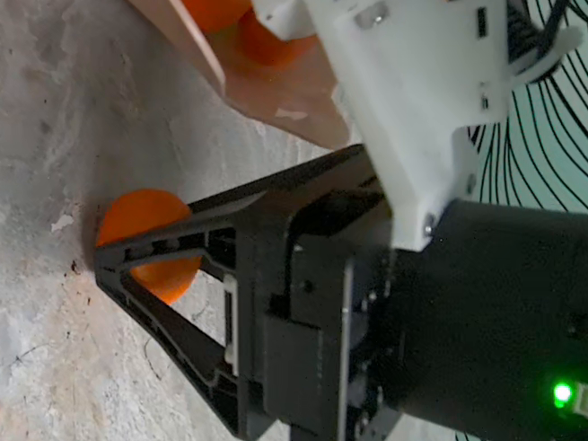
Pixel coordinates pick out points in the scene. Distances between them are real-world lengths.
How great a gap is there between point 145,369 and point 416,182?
13.9 centimetres

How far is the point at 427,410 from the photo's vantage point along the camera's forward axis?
0.17m

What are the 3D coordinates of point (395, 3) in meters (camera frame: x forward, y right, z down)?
(0.165, 0.021, -0.048)

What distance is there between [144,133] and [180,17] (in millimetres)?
93

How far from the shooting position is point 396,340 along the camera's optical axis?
0.17 metres

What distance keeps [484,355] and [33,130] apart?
0.14 metres

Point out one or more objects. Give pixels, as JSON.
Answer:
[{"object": "tangerine", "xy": [146, 217]}, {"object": "salmon-pink fruit bowl", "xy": [273, 106]}]

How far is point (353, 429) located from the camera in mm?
162

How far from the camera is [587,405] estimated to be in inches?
6.19

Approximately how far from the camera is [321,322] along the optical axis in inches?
5.85

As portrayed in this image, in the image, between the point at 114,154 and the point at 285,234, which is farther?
the point at 114,154

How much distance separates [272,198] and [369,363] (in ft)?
0.15

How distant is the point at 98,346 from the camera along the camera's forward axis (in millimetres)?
222

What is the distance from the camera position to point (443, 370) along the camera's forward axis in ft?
0.55

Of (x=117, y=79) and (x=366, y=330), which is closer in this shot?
(x=366, y=330)

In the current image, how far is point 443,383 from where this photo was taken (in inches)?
6.59

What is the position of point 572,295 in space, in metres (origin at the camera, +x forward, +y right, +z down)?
(0.159, 0.055, 0.016)
